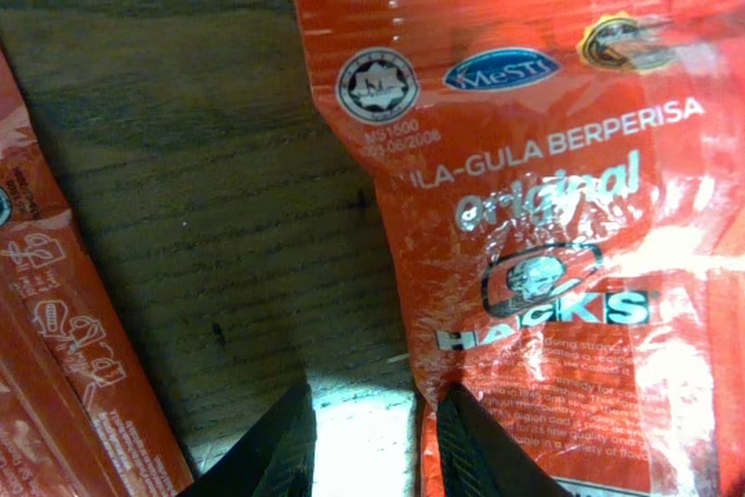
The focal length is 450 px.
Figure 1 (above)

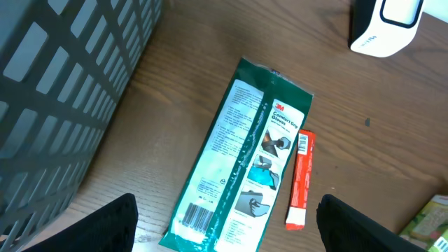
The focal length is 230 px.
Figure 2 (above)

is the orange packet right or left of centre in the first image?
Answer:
left
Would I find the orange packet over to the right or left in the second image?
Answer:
right
